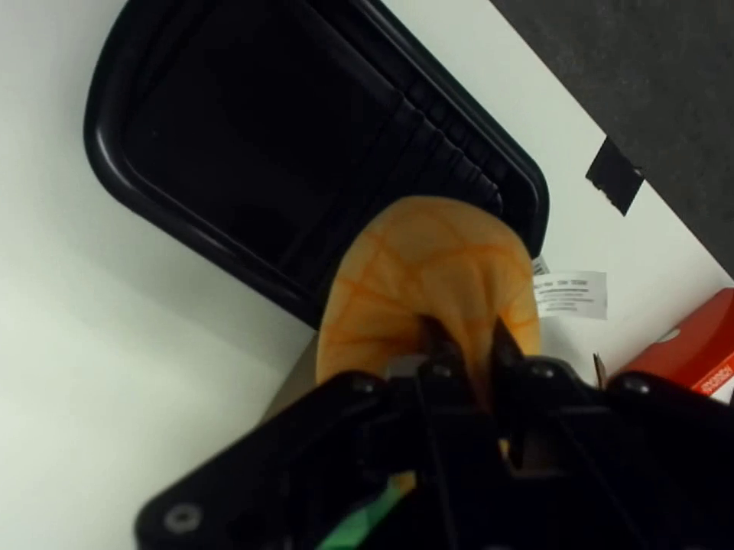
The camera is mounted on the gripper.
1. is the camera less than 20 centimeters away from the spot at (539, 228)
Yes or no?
No
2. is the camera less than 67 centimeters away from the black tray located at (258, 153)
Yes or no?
Yes
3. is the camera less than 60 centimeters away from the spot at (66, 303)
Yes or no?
Yes
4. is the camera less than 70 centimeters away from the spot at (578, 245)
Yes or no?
Yes
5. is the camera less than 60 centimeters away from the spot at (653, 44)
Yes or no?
No
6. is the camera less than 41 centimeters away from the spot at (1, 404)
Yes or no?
Yes
